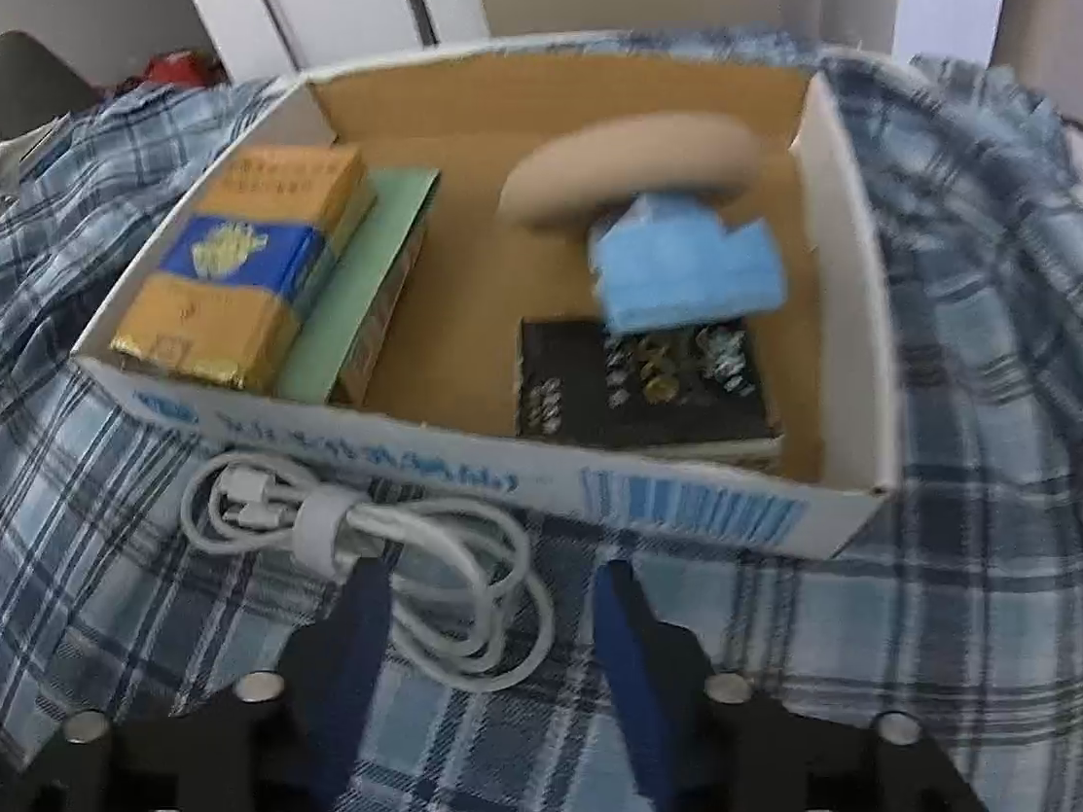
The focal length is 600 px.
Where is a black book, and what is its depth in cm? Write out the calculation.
Location: (667, 392)
Opposite edges: (519, 387), (765, 395)
Apparent size = √((765 − 519)² + (395 − 387)²) = 246 px
Actual size ≈ 6.2 cm
Distance from the camera = focal length × actual size ÷ apparent size = 600 × 6.2 ÷ 246 = 15.1 cm
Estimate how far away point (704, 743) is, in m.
0.068
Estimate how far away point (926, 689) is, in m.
0.106
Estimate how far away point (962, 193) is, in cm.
15.8
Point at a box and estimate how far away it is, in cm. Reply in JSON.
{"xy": [462, 111], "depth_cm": 25.2}
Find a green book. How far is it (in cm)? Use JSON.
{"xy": [332, 357], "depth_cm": 16.1}
